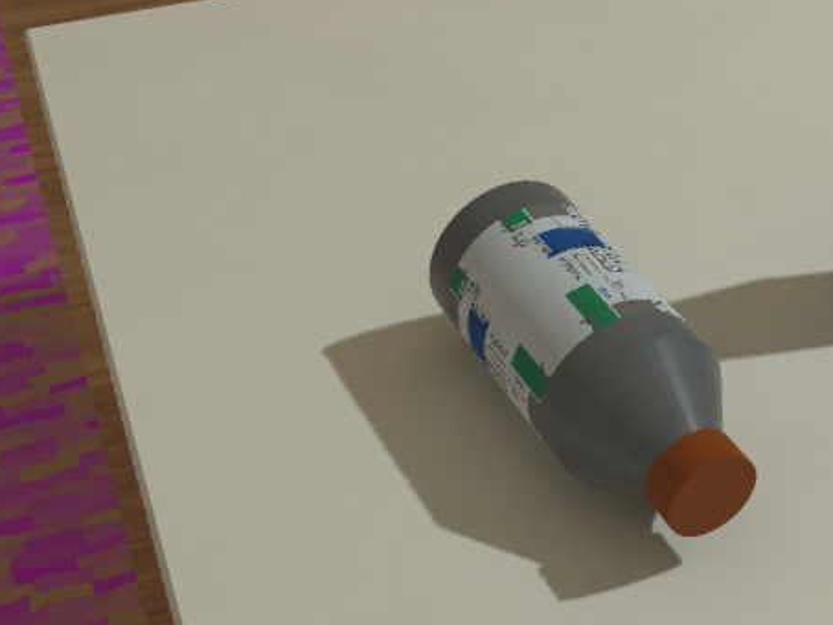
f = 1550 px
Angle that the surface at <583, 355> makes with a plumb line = 55°
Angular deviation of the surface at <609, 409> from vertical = 36°
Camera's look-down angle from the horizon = 39°
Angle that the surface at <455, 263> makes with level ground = 62°
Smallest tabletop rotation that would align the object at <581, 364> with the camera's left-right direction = 65°
